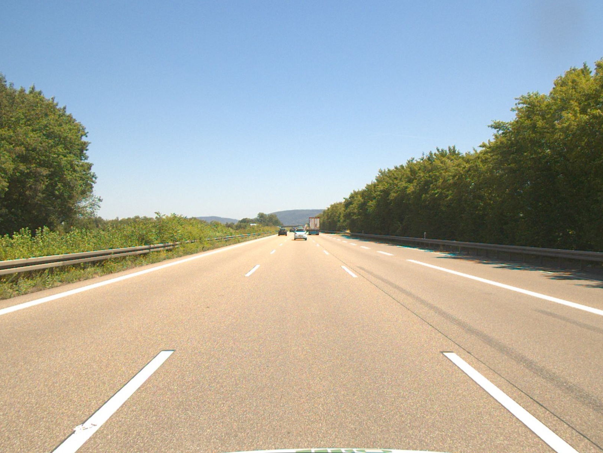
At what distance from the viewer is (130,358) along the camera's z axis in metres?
7.15

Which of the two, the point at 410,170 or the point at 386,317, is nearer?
the point at 386,317

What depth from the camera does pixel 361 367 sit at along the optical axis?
6.74 m

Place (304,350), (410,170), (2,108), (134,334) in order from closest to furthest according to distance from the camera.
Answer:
(304,350)
(134,334)
(2,108)
(410,170)

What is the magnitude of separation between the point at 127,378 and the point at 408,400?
9.23 ft

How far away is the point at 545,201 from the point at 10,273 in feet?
92.8

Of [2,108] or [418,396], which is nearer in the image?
[418,396]

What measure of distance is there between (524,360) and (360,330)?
2.70m

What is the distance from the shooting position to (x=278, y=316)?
10528 millimetres

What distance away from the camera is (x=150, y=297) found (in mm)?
13272

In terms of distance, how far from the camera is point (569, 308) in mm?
11754

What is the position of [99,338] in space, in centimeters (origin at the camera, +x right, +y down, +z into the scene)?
(-276, 146, 839)

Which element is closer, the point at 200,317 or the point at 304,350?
the point at 304,350

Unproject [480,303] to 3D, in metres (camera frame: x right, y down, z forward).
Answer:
(3.67, 1.50, 12.45)

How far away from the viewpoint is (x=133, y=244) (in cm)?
2523

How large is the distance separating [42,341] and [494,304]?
8.36 m

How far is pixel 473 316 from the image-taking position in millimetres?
10635

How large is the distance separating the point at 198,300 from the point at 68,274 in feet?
21.4

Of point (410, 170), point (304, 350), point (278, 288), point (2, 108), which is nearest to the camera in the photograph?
point (304, 350)

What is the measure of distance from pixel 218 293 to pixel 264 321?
4.50m

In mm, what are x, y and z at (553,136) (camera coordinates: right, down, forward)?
(11648, -3975, 27919)

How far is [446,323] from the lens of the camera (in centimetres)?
986

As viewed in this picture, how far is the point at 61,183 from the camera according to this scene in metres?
67.8
